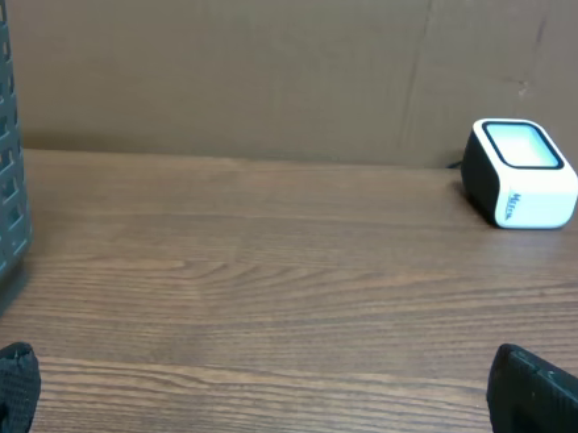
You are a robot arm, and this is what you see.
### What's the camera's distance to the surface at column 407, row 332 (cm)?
The surface at column 407, row 332 sits about 34 cm away.

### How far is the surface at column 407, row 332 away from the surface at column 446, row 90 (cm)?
Roughly 37 cm in a straight line.

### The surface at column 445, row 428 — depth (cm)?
Its depth is about 27 cm.

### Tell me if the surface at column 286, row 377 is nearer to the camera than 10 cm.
No

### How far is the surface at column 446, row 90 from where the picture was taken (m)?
Close to 0.58 m.

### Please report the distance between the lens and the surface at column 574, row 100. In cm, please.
Close to 59 cm.

